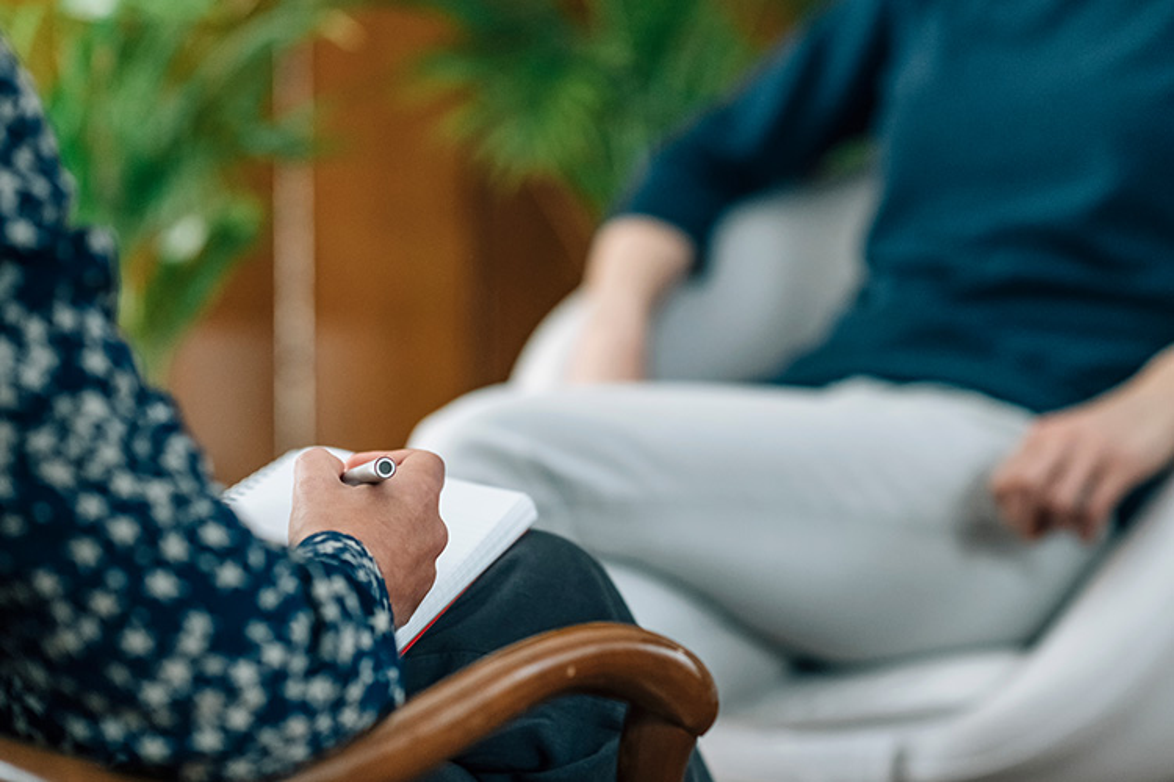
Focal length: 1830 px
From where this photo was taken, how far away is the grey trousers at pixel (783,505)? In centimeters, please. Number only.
134.1
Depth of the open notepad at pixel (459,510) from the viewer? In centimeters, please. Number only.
99.3
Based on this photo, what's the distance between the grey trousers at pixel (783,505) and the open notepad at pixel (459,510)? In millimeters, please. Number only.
408
